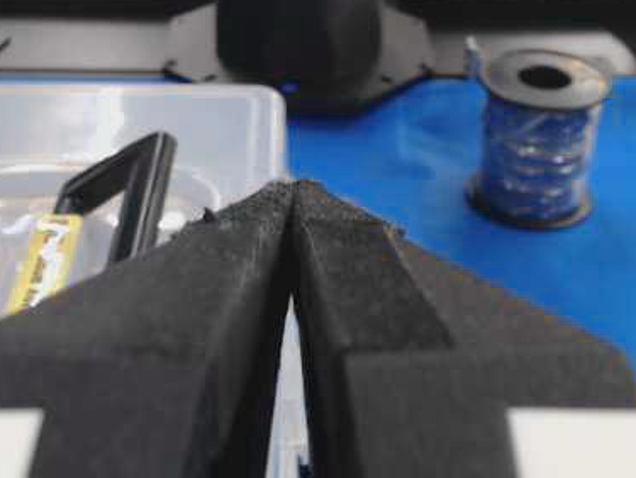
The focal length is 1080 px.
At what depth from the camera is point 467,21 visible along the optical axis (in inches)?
37.20

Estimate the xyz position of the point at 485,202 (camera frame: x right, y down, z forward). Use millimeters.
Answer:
(107, -23, 692)

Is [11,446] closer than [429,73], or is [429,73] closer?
[11,446]

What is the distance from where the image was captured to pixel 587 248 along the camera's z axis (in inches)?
5.13

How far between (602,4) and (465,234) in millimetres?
392

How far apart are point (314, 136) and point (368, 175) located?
64 mm

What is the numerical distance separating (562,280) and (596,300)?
0.48 inches

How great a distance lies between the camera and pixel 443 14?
95.2 cm

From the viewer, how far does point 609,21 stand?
0.955 m

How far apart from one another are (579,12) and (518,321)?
934 millimetres

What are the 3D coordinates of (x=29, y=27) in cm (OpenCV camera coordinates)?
(-24.6, -18.0, 90.5)

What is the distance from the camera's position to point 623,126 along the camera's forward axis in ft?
2.582

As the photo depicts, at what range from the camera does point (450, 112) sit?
0.793 metres

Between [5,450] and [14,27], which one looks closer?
[5,450]

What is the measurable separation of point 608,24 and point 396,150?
1.021 ft

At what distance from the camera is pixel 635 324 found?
0.117m

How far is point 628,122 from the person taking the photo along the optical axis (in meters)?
0.790

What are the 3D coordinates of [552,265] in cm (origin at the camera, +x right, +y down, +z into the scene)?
(3.1, 0.3, 14.4)

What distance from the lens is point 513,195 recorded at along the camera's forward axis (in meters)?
0.670
